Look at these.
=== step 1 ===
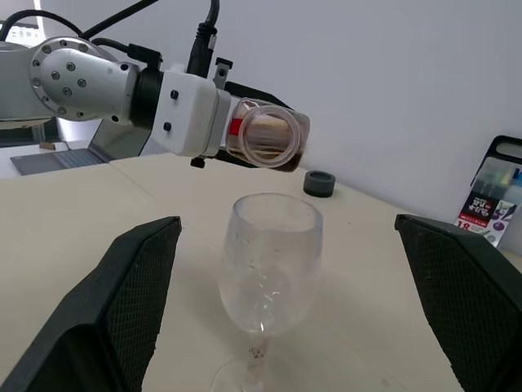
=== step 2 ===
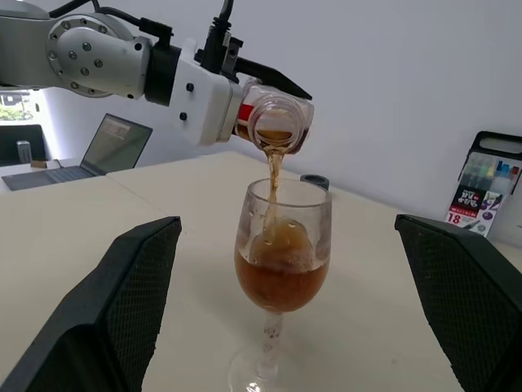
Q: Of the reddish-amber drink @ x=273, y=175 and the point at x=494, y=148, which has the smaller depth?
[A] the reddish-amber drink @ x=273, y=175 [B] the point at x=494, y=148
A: [A] the reddish-amber drink @ x=273, y=175
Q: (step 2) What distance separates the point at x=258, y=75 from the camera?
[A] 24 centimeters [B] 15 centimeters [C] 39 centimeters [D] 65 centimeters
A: [A] 24 centimeters
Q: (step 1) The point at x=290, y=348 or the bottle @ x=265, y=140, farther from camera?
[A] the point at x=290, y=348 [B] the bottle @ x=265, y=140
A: [A] the point at x=290, y=348
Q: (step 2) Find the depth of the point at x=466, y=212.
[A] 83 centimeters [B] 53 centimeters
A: [B] 53 centimeters
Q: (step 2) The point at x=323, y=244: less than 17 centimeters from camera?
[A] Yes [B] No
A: [B] No
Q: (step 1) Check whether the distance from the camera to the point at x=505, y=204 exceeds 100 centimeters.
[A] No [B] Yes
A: [A] No
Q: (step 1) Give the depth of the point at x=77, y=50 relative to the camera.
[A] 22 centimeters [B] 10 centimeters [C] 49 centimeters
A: [A] 22 centimeters
